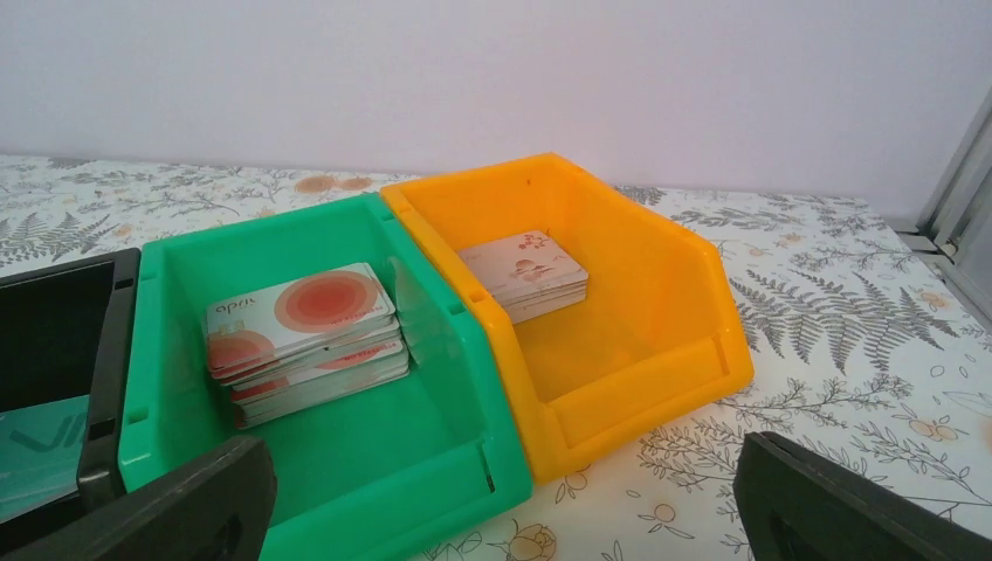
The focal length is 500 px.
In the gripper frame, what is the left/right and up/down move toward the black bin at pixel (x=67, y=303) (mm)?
Left by 208 millimetres and down by 36 millimetres
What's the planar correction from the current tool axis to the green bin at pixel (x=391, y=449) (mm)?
Left by 56 millimetres and down by 102 millimetres
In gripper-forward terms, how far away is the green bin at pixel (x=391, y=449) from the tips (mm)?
About 109 millimetres
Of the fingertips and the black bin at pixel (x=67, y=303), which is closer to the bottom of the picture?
The fingertips
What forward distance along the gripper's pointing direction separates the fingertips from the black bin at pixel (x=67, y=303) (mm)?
About 130 millimetres
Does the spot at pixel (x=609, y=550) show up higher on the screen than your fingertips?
No
